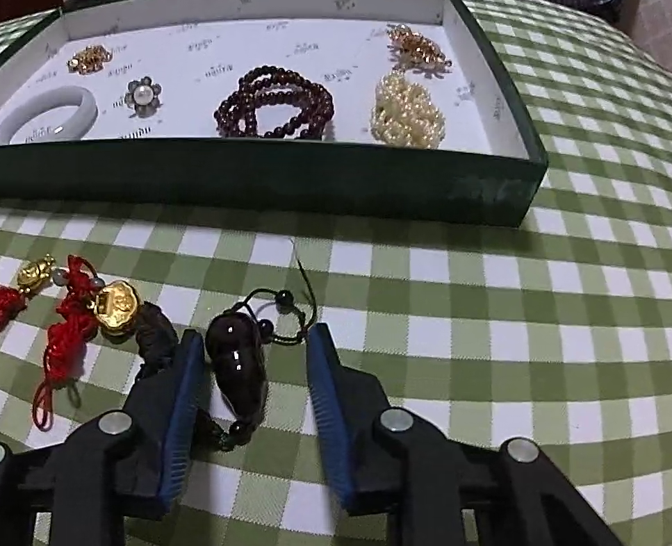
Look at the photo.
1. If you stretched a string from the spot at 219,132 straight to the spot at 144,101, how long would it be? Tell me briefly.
As the crow flies, the spot at 219,132 to the spot at 144,101 is 51 mm.
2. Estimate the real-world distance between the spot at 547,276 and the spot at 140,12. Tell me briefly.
The straight-line distance between the spot at 547,276 and the spot at 140,12 is 337 mm.
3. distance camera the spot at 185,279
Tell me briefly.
The spot at 185,279 has a depth from the camera of 144 mm.
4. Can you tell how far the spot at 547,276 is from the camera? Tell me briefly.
The distance from the camera to the spot at 547,276 is 150 mm.
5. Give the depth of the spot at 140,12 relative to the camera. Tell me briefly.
In this image, the depth of the spot at 140,12 is roughly 269 mm.
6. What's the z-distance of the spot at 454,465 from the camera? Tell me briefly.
Looking through the camera, the spot at 454,465 is about 71 mm away.
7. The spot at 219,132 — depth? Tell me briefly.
The depth of the spot at 219,132 is 192 mm.
